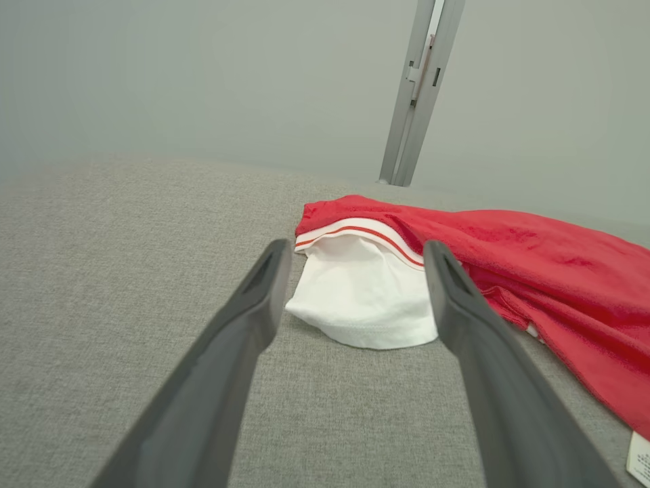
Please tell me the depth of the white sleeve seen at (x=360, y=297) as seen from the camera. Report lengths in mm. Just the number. 228
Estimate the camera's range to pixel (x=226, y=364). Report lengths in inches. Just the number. 2.7
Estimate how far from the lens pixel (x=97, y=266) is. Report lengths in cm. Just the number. 25.8
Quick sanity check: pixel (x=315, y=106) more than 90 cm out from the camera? no
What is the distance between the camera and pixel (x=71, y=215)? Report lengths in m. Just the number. 0.309
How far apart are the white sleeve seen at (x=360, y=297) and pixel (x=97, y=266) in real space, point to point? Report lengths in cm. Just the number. 20.0
